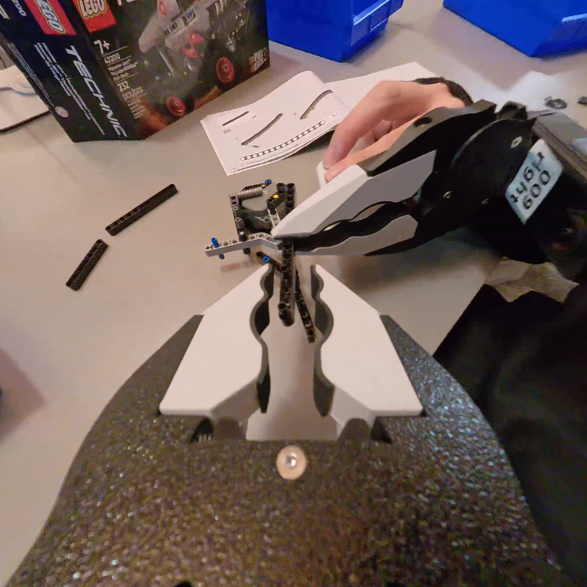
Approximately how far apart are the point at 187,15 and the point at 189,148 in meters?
0.14

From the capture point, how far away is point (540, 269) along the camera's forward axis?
796 millimetres

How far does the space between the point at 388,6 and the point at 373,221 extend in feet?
1.73

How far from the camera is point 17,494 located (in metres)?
0.16

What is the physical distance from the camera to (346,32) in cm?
38.3

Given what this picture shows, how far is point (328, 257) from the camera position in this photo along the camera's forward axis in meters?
0.25

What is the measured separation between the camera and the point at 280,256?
243 millimetres

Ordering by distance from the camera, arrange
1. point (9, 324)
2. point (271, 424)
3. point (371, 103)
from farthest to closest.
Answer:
point (9, 324) → point (271, 424) → point (371, 103)

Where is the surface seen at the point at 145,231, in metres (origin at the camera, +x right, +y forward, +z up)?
(-0.158, 0.262, 0.066)

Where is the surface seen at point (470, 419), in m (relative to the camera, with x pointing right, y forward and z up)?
(0.045, 0.062, -0.031)

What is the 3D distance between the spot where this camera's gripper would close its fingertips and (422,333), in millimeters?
135

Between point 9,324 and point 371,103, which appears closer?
point 371,103

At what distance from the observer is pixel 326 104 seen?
32.3cm

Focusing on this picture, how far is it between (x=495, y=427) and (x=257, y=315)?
18.3 cm

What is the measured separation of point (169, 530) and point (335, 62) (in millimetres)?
592

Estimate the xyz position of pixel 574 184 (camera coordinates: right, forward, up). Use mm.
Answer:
(139, 122, 54)

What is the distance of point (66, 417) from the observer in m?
0.18

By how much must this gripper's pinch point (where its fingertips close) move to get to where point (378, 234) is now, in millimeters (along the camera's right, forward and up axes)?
(59, 18, 26)

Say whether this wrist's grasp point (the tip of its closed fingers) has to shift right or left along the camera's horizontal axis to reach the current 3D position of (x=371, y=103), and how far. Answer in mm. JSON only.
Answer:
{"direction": "right", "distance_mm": 47}

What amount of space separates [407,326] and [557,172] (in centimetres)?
13.2

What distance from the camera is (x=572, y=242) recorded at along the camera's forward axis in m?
0.12

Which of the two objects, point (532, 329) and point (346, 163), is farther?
point (532, 329)

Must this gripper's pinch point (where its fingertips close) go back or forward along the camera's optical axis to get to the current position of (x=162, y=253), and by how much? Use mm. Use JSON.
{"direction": "forward", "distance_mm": 96}

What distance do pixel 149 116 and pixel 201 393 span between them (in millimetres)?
394

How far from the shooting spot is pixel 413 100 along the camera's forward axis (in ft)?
0.50

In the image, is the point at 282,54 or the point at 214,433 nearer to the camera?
the point at 214,433

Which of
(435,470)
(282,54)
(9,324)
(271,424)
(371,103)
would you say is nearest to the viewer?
(435,470)
